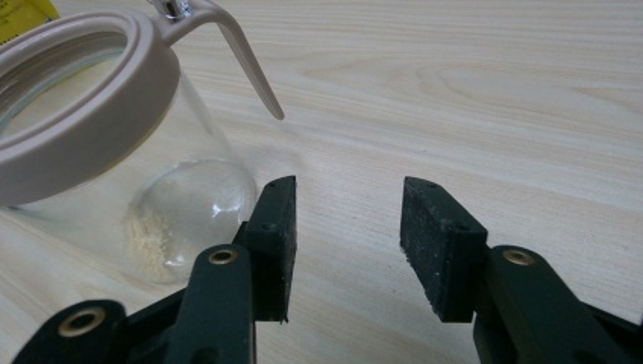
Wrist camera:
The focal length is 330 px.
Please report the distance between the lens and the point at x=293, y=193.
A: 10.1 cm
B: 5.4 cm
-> A: 10.1 cm
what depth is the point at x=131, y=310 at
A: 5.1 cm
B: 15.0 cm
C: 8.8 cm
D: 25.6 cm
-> B: 15.0 cm
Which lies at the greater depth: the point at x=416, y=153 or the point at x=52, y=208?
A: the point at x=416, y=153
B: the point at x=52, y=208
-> A: the point at x=416, y=153
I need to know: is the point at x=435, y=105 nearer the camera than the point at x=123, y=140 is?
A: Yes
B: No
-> B: No
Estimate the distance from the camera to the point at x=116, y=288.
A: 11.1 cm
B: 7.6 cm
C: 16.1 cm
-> C: 16.1 cm
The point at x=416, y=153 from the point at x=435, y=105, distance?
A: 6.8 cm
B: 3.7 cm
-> B: 3.7 cm
